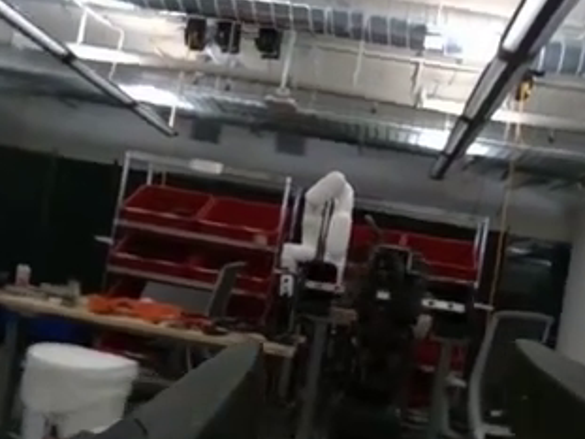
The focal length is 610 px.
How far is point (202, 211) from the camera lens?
390.7 cm

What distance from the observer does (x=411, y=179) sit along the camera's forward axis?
4973mm

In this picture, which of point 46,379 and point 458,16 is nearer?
point 46,379

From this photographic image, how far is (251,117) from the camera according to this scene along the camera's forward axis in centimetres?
503.0

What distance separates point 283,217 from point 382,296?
3309 mm

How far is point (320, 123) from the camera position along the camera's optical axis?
4946mm

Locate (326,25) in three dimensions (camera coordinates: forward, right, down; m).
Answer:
(3.610, 0.202, -1.118)

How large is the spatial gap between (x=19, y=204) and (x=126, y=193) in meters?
0.652

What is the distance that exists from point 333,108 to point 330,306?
430.9 centimetres

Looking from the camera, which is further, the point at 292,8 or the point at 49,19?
the point at 49,19

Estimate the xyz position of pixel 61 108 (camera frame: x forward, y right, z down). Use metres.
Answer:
(5.229, -1.891, -0.904)

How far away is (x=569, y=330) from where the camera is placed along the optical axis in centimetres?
460.0

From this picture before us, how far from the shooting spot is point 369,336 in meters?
0.631

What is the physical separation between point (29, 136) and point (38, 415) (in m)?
3.283

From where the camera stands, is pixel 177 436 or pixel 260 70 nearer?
pixel 177 436

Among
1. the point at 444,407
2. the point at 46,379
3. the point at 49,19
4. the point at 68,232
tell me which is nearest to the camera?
the point at 46,379

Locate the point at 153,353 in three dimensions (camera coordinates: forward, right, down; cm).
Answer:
(336.1, -76.0, 73.5)

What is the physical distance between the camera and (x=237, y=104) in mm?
4973

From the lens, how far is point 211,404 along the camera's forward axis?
0.079 metres

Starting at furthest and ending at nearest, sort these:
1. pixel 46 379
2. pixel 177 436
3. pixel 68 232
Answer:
pixel 68 232 > pixel 46 379 > pixel 177 436

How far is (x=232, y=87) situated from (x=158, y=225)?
1.497 meters

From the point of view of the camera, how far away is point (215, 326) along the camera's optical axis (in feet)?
10.019

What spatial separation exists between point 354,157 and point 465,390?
2439 millimetres
